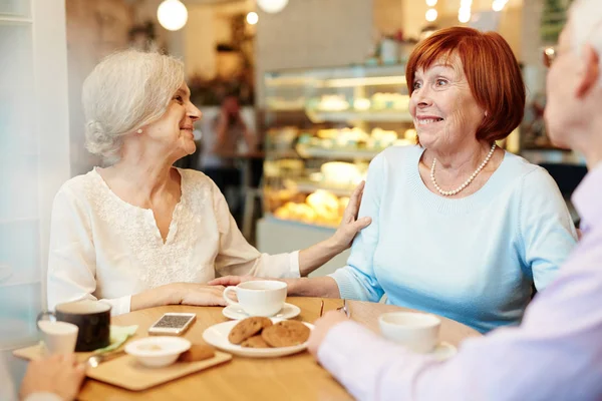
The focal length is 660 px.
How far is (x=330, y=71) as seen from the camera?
5285 mm

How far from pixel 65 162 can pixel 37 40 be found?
0.47 meters

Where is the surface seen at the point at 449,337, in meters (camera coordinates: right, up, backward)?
(0.35, -0.33, -1.57)

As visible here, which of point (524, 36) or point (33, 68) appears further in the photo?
point (524, 36)

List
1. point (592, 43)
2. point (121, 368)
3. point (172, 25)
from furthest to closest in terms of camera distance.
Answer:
point (172, 25) > point (121, 368) > point (592, 43)

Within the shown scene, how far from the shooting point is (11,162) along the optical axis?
2.46 metres

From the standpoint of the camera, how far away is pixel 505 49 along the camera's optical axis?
214cm

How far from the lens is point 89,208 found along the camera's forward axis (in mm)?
2088

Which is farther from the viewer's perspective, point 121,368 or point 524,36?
point 524,36

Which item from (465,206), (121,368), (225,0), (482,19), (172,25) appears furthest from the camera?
(225,0)

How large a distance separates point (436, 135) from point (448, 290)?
1.68ft

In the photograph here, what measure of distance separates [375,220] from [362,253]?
0.42ft

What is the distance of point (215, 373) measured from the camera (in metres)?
1.38

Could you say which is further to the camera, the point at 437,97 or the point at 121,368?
the point at 437,97

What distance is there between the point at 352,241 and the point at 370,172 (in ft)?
0.86

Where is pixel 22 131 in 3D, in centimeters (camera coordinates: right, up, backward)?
(-105, 26, -249)

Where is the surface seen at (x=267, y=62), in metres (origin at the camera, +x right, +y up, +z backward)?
(-0.39, 1.59, -7.57)

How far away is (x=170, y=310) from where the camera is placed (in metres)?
1.91

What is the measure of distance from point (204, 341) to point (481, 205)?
0.99m

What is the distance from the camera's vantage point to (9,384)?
1.46m

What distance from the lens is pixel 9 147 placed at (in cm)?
245

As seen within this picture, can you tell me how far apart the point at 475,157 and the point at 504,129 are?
15 cm

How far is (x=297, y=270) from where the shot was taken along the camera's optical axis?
2.45 metres
